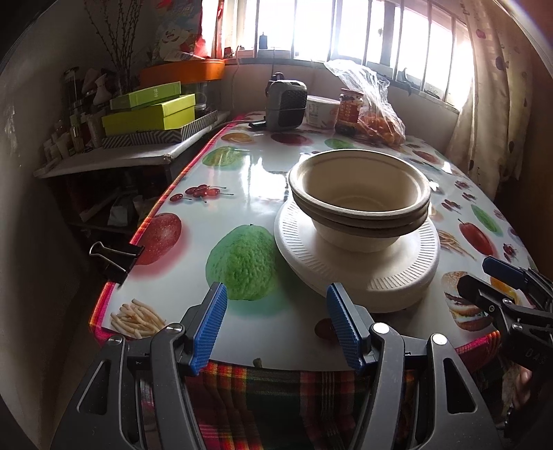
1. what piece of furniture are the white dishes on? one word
table
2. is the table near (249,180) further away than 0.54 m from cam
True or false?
false
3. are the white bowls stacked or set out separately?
stacked
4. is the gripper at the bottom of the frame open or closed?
open
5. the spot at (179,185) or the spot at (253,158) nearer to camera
the spot at (179,185)
